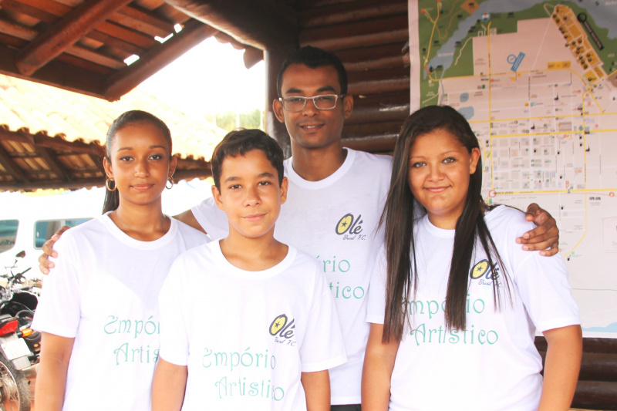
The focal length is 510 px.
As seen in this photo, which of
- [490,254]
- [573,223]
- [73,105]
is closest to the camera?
[490,254]

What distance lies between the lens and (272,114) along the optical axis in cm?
383

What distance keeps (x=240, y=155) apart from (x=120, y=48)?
2.70 m

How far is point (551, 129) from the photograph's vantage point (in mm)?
3057

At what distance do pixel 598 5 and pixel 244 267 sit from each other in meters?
2.63

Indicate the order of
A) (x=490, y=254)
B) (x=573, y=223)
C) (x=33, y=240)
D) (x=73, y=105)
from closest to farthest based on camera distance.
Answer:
(x=490, y=254) < (x=573, y=223) < (x=73, y=105) < (x=33, y=240)

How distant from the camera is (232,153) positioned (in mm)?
1983

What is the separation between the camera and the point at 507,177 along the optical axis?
3.14 m

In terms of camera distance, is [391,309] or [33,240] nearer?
[391,309]

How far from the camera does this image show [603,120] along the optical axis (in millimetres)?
2961

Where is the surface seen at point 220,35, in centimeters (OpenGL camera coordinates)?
(-73, 143, -426)

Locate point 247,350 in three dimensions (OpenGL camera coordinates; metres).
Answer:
(-0.21, -0.50, -1.77)

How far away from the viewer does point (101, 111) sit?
697 cm

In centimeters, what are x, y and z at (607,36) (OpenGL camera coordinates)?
(173, 98, -295)

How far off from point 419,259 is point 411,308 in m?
0.20

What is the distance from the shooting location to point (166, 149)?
2.19m

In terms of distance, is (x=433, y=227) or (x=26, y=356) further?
(x=26, y=356)

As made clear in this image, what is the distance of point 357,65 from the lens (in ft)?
13.4

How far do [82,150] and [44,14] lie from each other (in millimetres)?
2464

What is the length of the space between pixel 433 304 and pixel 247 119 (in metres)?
46.2

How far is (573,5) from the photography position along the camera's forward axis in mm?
3021

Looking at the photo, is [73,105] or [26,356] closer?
[26,356]

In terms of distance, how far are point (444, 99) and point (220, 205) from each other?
1823 millimetres
